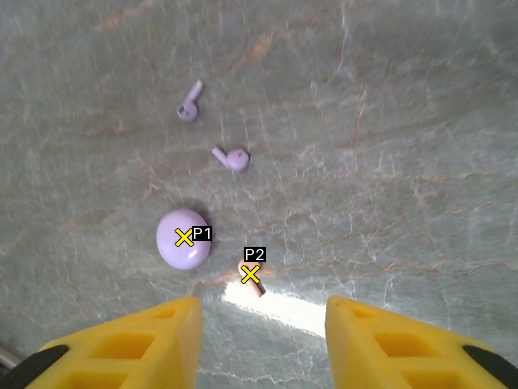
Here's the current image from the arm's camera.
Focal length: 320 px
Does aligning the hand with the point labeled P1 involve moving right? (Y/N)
N
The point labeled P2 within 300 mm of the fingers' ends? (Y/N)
Y
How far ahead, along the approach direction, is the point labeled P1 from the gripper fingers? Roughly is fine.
The point labeled P1 is 140 mm ahead.
